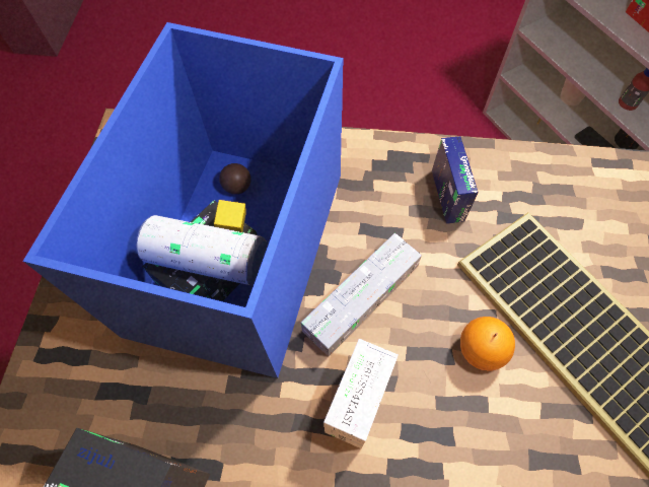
Question: Which has the larger distance to the camera, point (351,117) or point (281,178)?
Answer: point (351,117)

Question: The box at pixel (454,180) further away than the can at pixel (201,249)?
Answer: yes

Question: i need the depth for the ball at pixel (234,179)
Answer: approximately 68.8cm

Question: How far off is the block at pixel (230,215) from the can at pixel (201,249)?
Answer: approximately 6.4cm

Question: Tell me the distance from the viewpoint to the block at pixel (230,215).
Answer: approximately 57.9cm

Question: How far back is point (267,233) relative to point (332,409), as seen by the camera?
Answer: approximately 18.2cm

